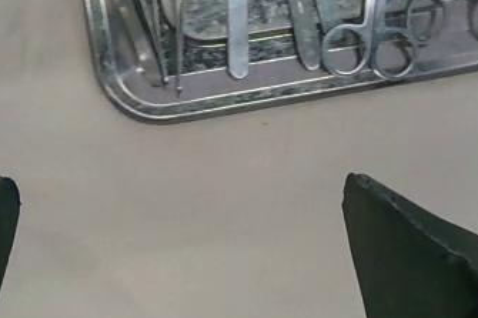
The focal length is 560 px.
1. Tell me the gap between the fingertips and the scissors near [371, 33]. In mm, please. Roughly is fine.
188 millimeters
